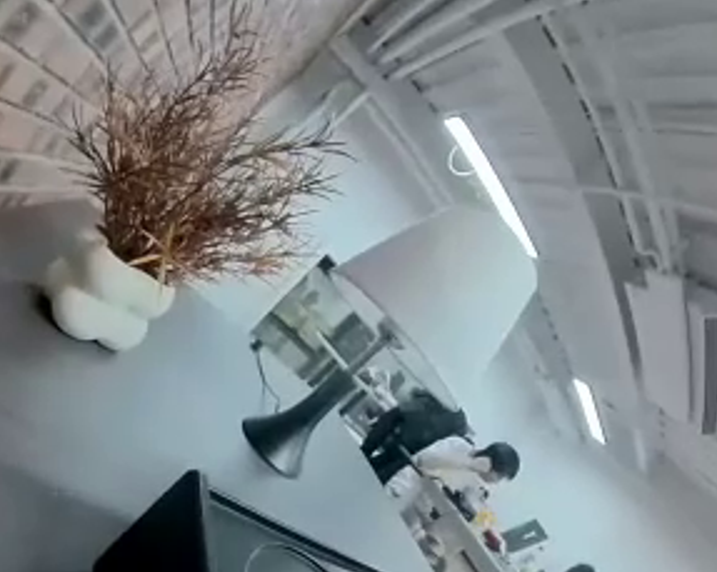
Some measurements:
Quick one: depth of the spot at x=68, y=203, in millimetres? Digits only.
557
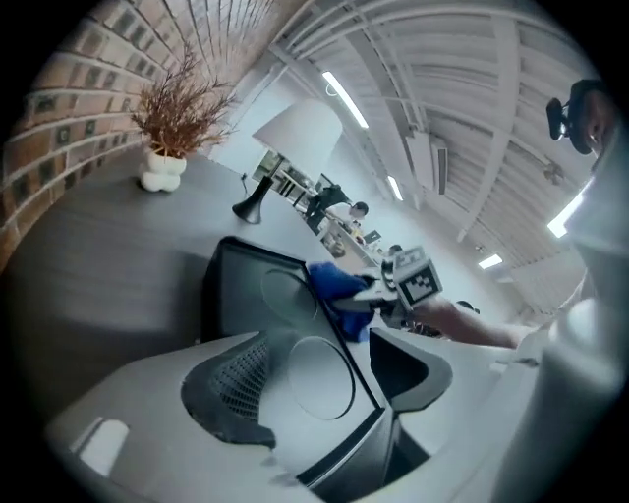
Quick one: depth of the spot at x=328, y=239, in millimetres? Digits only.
2057
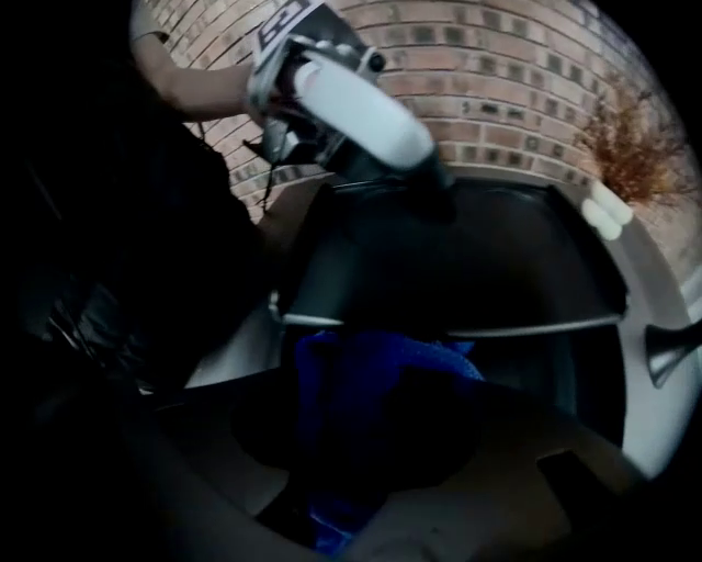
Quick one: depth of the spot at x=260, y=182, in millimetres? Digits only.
551
